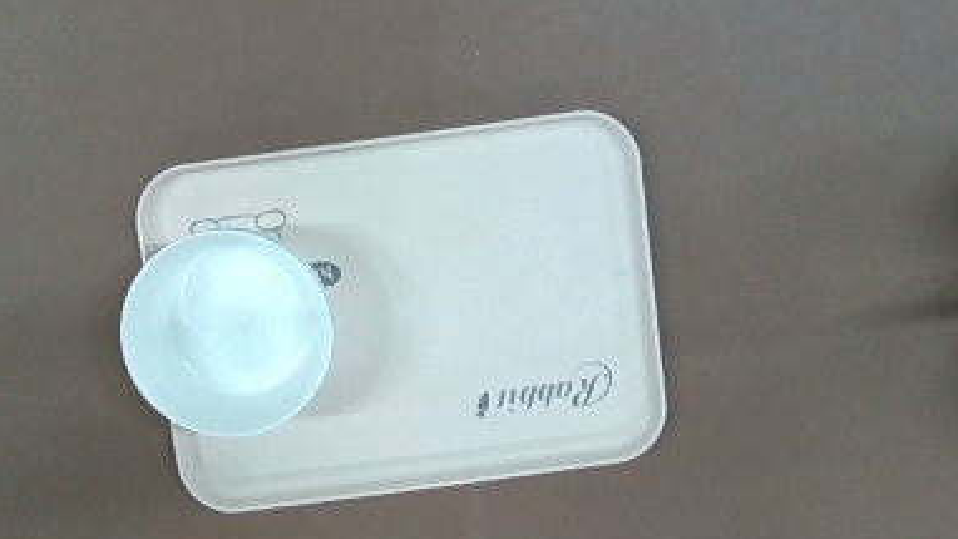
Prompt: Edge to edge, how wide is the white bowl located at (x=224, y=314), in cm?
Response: 11.9 centimetres

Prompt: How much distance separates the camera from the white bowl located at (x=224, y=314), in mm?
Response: 583 millimetres

